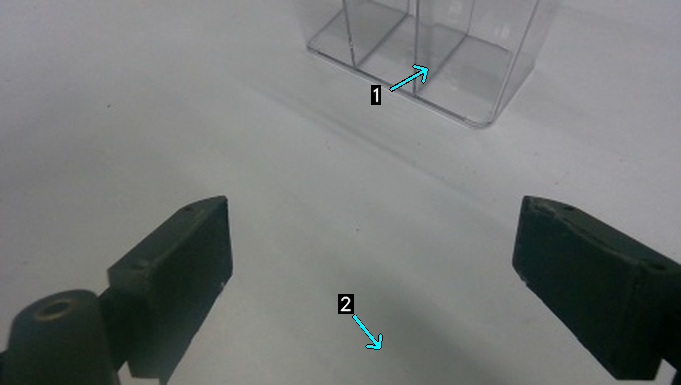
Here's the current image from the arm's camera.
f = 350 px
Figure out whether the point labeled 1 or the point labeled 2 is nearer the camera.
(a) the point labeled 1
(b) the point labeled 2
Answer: (b)
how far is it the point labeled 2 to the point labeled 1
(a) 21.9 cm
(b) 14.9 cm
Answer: (b)
